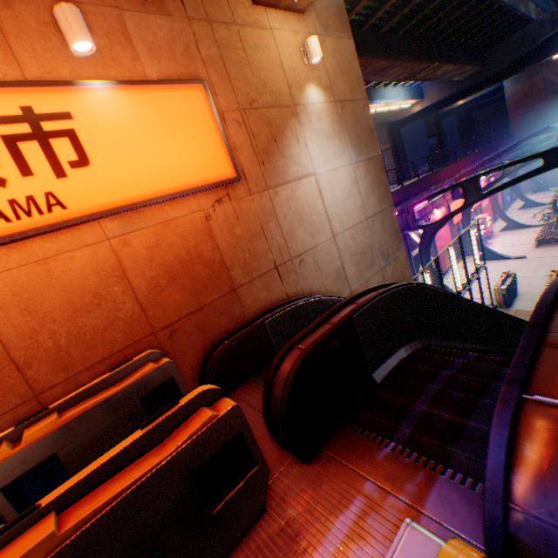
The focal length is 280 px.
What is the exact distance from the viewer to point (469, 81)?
2639 centimetres

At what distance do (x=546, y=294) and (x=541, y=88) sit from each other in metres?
43.4

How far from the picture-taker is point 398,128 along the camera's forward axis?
33.7 metres

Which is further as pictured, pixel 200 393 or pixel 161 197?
pixel 161 197

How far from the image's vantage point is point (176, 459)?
200 cm

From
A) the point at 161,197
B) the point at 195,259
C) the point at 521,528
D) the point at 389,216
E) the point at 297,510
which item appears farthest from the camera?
the point at 389,216

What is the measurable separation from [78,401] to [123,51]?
15.7 feet

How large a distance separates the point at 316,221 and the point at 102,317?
4.60 m

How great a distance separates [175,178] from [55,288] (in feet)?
7.24

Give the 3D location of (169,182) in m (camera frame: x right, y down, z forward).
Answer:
(-1.66, -1.46, 4.22)

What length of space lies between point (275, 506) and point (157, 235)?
3715mm

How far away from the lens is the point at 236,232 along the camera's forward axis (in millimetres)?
5133

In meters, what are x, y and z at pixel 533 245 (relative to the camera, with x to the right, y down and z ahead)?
(18.19, -2.40, 19.97)

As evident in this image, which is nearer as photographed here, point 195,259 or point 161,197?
point 161,197

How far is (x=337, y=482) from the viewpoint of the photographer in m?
2.46

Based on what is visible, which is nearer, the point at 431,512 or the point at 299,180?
the point at 431,512

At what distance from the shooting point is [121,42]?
4.04 m

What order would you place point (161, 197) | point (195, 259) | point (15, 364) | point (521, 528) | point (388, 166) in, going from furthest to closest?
point (388, 166), point (195, 259), point (161, 197), point (15, 364), point (521, 528)

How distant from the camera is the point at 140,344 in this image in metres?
4.10

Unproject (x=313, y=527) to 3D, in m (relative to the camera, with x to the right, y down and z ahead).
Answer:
(0.27, 1.96, 2.20)

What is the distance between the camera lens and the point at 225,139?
4.82m

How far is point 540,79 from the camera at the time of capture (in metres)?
29.9

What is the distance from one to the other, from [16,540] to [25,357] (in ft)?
7.71
